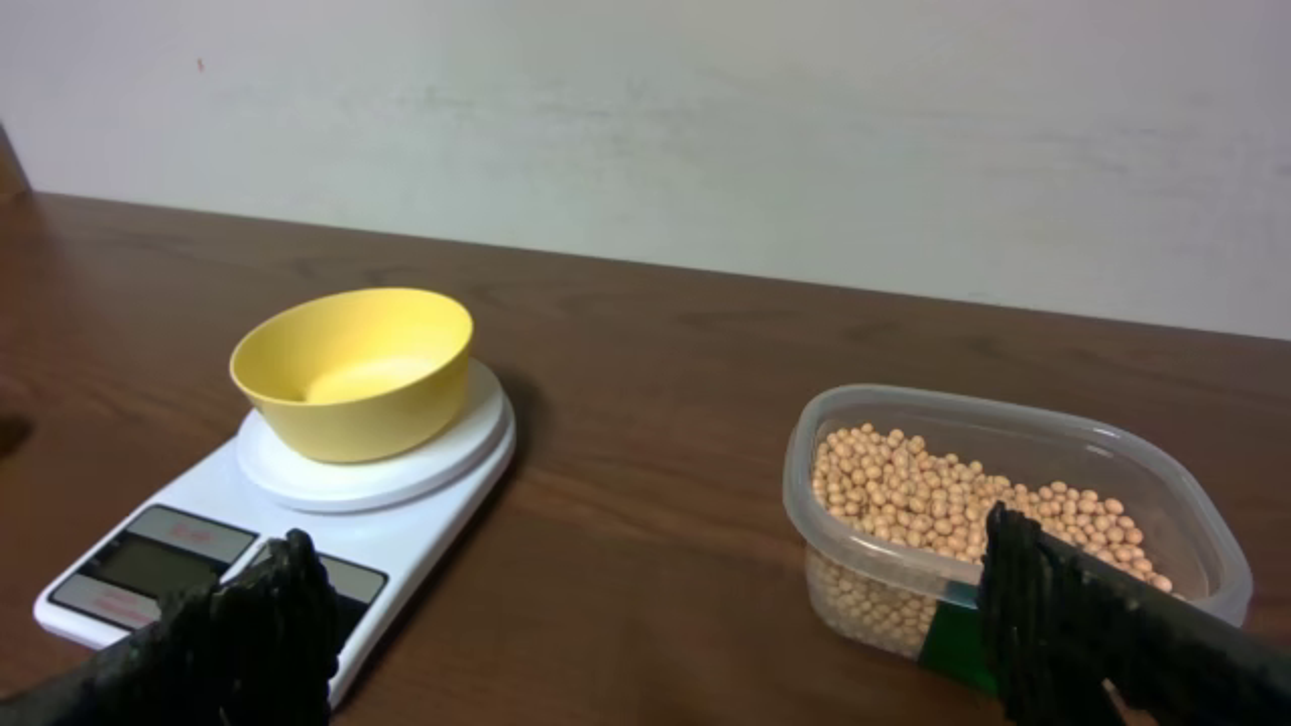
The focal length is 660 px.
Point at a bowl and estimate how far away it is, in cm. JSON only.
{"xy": [347, 370], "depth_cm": 38.0}
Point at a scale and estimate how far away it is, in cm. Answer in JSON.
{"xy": [384, 511], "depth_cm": 31.8}
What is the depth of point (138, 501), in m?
0.355
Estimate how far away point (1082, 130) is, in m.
0.486
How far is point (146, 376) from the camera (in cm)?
46.4
